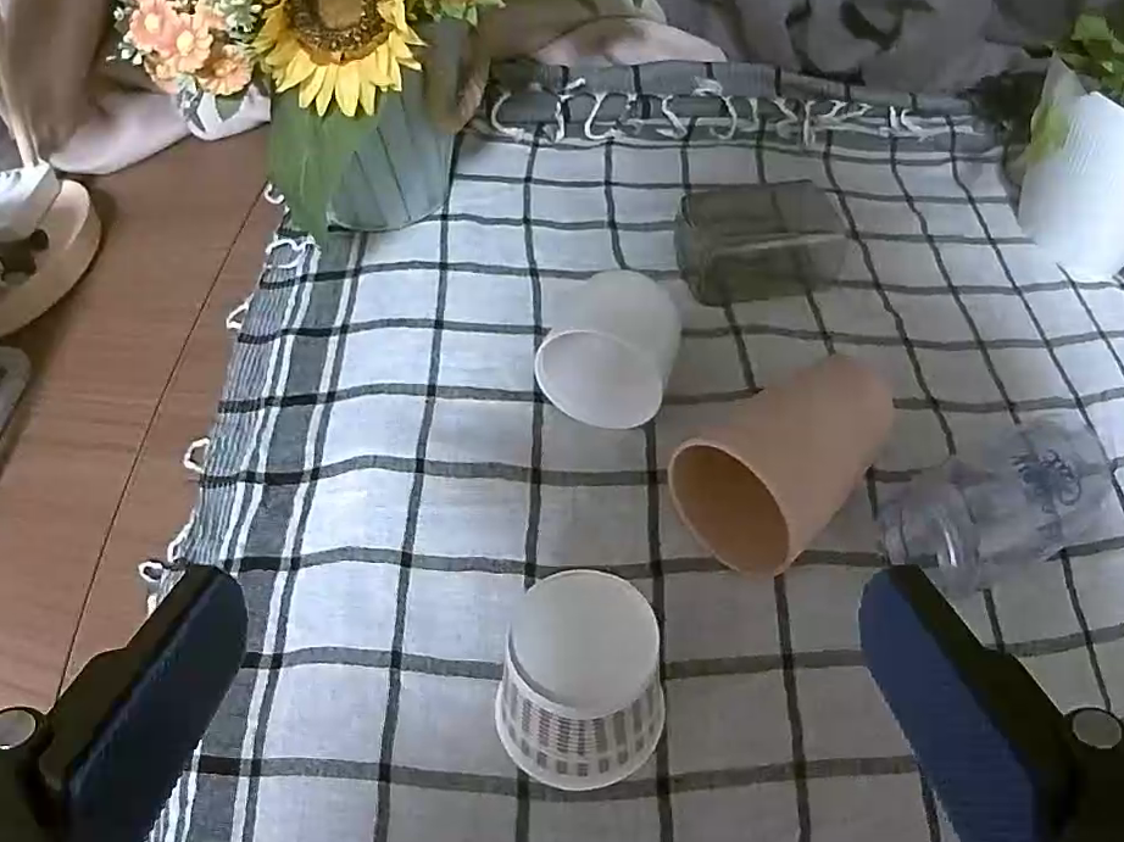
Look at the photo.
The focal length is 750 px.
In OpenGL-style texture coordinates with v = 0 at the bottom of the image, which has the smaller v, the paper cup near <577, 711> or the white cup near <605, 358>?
The paper cup
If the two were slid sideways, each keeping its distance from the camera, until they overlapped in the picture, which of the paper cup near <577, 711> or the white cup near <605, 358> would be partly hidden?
The white cup
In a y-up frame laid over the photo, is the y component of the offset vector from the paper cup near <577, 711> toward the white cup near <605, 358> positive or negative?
Positive
